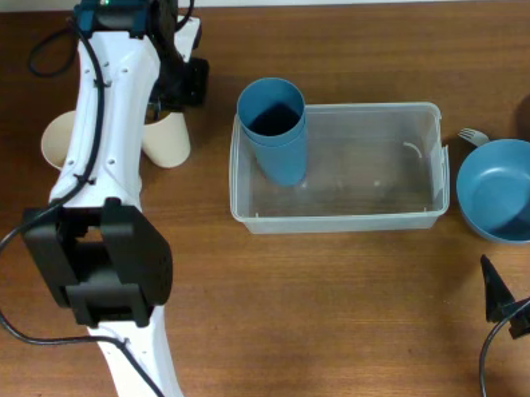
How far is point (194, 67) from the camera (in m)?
0.77
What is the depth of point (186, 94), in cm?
76.0
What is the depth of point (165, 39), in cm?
61.7
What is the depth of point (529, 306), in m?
0.69
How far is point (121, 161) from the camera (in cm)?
52.1
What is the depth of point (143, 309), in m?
0.55
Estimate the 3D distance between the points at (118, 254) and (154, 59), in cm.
19.9
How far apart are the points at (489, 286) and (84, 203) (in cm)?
47.2
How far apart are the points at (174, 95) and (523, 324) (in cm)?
49.6
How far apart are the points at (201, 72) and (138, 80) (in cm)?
20.6
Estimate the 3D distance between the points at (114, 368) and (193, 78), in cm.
35.7
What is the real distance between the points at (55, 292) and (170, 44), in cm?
26.7
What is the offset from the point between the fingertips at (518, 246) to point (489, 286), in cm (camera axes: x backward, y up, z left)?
1.8, -4.7, 4.1
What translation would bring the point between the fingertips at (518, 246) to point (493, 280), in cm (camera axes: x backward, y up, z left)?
4.6, -3.5, 4.2
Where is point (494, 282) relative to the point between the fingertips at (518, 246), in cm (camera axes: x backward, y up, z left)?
5.0, -3.7, 4.2
